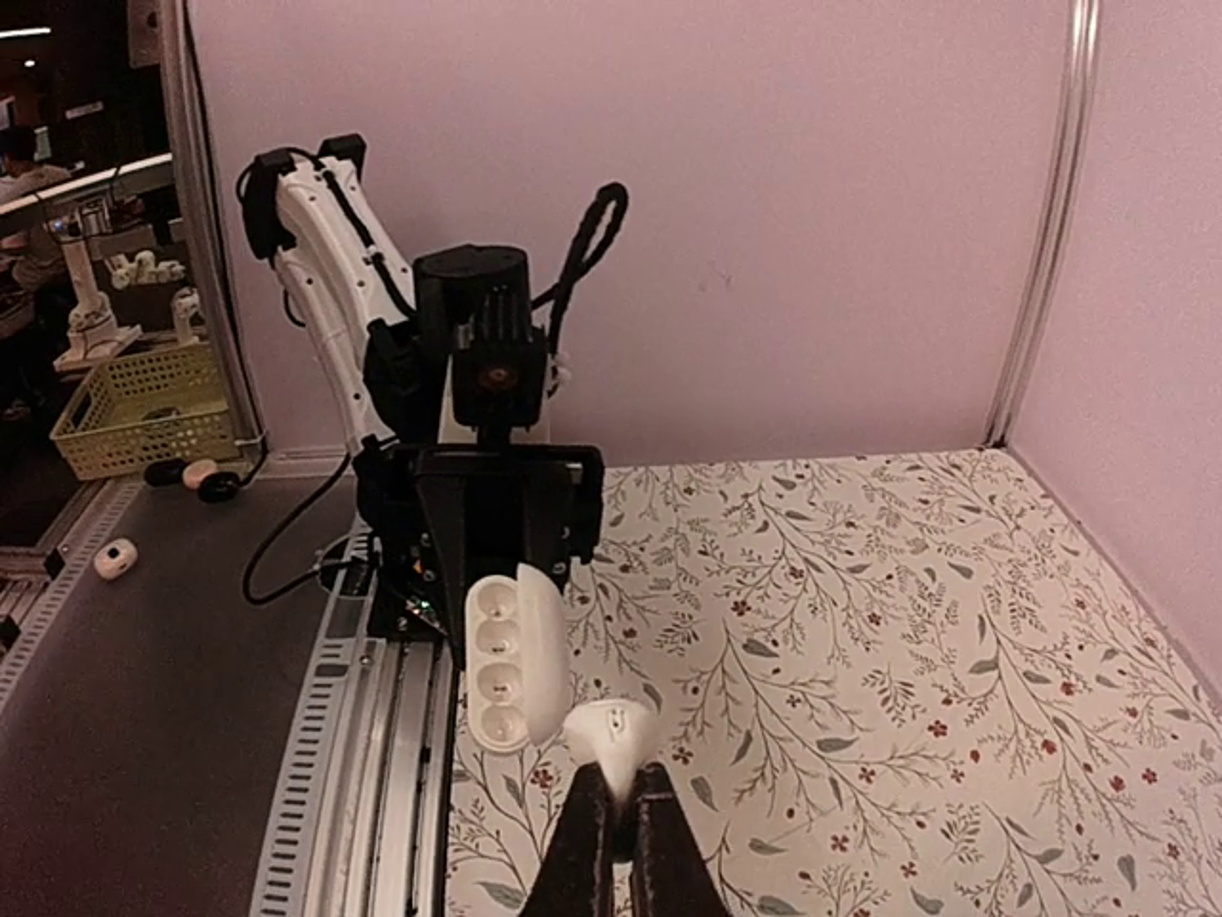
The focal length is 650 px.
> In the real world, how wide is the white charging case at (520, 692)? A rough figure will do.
0.03 m.
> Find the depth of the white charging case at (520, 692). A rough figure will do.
0.21 m.
